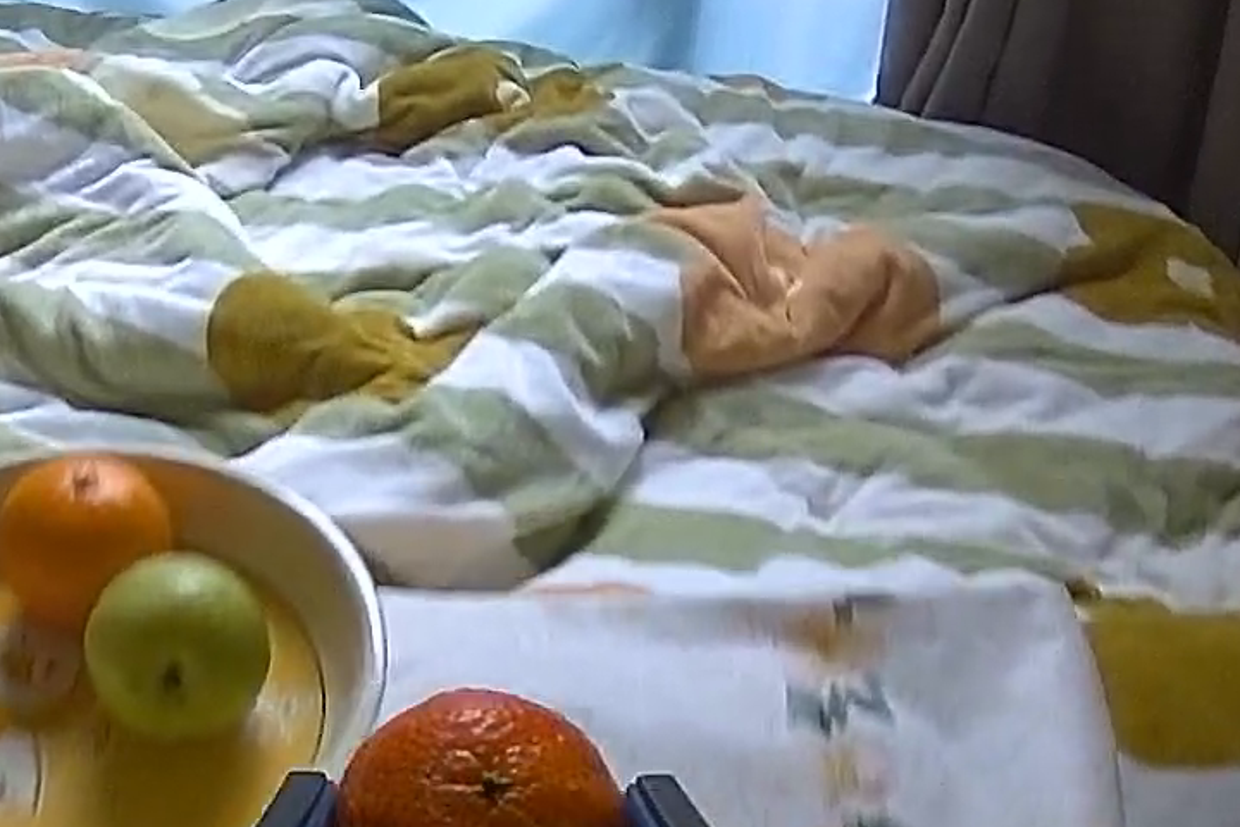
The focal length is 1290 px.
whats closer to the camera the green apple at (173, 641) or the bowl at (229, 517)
the green apple
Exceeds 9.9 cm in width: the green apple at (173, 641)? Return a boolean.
false
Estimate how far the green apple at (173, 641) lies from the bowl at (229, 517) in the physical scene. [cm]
roughly 8.5 cm
